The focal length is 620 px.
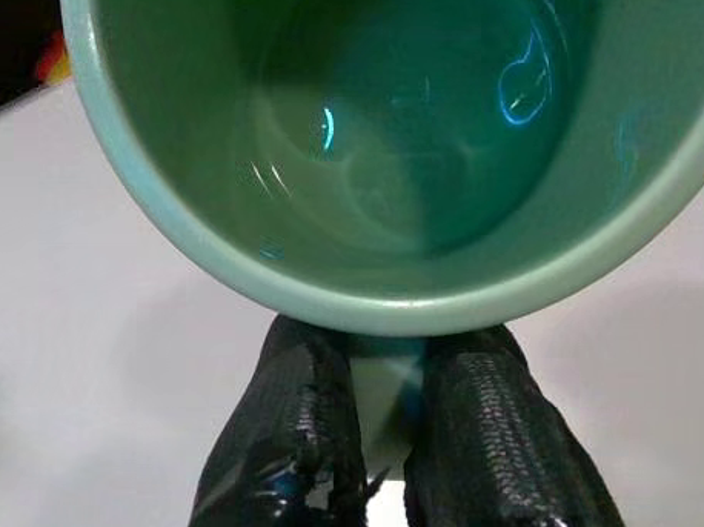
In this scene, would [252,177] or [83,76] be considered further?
[252,177]

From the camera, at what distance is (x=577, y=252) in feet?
0.225

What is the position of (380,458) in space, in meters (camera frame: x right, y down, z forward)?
(0.004, 0.026, 0.083)

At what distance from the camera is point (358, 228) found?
13.3cm

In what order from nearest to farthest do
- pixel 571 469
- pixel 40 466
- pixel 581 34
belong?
1. pixel 571 469
2. pixel 581 34
3. pixel 40 466

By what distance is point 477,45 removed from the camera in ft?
0.420

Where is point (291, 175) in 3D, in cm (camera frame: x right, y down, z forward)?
(-1.3, -1.9, 13.2)

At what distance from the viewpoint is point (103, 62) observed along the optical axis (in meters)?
0.073

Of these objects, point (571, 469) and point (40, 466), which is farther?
point (40, 466)

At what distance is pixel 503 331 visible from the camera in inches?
3.18

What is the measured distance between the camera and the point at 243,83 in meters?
0.126

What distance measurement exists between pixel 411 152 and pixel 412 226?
1.6 cm

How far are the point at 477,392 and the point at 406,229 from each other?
68 millimetres

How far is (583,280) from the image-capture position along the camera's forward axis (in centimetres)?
6.9

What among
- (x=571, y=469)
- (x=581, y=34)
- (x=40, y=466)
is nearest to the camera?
(x=571, y=469)

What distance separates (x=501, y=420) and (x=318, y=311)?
0.023 m

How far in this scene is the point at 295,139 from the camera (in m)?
0.133

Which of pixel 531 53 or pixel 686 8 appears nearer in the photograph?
pixel 686 8

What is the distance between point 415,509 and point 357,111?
0.279 ft

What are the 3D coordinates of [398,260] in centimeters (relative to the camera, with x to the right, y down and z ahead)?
(0.9, -0.1, 12.3)

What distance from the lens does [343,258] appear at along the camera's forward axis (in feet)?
0.366

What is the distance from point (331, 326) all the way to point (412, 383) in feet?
0.051
